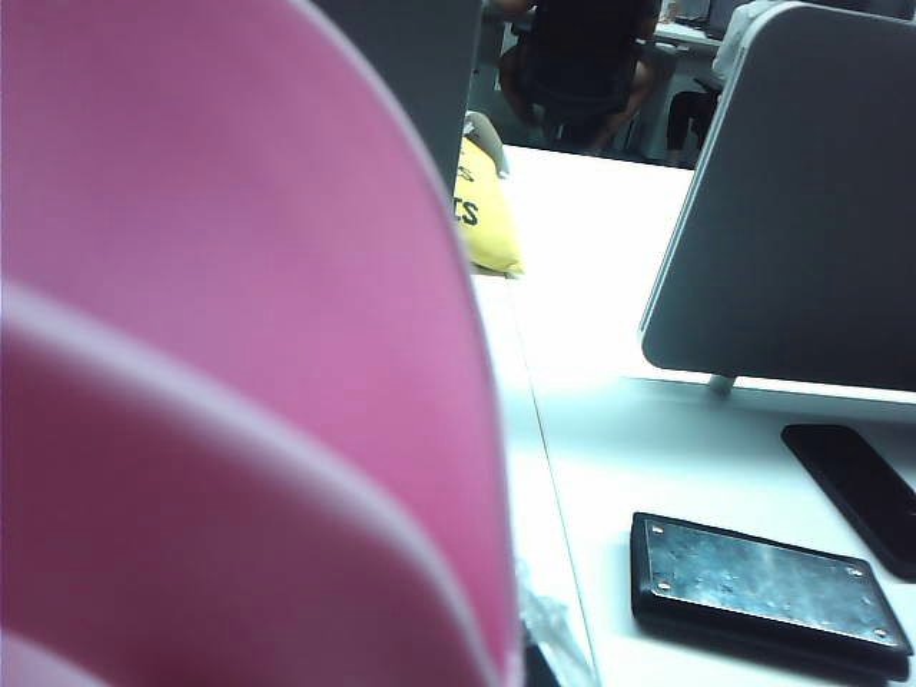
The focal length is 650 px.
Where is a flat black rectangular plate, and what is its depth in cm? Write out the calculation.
Position in the image: (765, 588)
Edges: (757, 658), (781, 544)
Size in the image = √((781 - 757)² + (658 - 544)²) = 116 px
Real size ≈ 7.8 cm
Distance = focal length × real size / size in the image = 650 × 7.8 / 116 = 43.7 cm
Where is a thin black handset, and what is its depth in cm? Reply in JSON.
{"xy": [859, 495], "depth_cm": 53.5}
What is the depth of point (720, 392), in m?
0.65
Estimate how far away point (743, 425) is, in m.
0.61
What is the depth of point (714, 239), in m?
0.54
